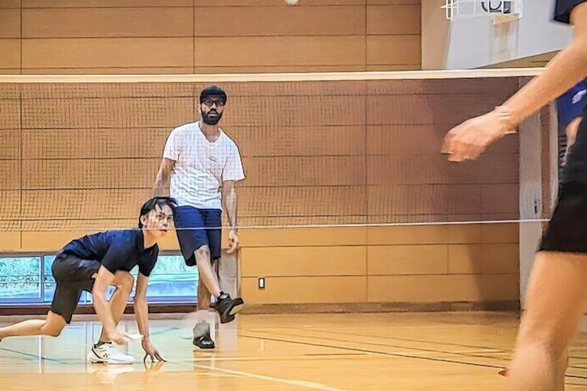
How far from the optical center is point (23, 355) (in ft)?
39.2

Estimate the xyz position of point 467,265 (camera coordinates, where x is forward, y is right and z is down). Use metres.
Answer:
(19.27, 1.79, 0.72)

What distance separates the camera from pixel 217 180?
12.9 metres

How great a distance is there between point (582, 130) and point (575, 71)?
118 millimetres

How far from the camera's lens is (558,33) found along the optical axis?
591 inches

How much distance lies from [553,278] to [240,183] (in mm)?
11932

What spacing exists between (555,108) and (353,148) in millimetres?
2997

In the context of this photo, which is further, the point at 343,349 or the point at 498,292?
the point at 498,292

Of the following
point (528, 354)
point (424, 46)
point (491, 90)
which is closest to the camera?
point (528, 354)

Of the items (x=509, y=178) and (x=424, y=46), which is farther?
(x=424, y=46)

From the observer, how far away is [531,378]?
348cm

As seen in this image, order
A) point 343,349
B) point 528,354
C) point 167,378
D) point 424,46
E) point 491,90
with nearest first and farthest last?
point 528,354 < point 167,378 < point 343,349 < point 491,90 < point 424,46

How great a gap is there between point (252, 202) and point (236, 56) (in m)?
4.15

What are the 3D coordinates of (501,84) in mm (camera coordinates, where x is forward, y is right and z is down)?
(14938, 1660, -884)

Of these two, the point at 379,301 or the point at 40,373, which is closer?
the point at 40,373

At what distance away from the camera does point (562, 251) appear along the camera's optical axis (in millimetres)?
3468

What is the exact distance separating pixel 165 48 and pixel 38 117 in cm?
212

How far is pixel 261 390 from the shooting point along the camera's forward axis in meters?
8.99

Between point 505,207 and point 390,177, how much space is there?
1010 millimetres

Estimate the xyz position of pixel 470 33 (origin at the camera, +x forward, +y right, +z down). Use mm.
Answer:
(17418, 1644, -1508)

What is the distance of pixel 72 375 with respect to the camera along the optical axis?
10.1 m

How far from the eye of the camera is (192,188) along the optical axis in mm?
12758

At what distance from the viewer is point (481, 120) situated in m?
3.61
